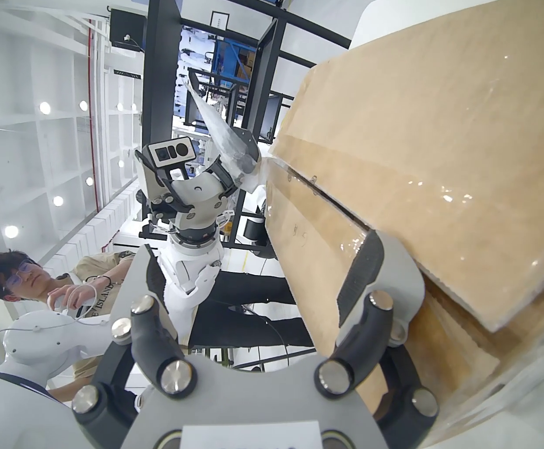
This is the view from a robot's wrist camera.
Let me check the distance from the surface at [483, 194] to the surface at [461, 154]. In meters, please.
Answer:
0.019
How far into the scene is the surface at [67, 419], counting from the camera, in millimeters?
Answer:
287
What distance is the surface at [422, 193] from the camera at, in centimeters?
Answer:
9.7
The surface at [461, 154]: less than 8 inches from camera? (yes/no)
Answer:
Yes.
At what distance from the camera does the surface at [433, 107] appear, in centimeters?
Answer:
9.7
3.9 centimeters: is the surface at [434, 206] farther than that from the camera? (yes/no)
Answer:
Yes.
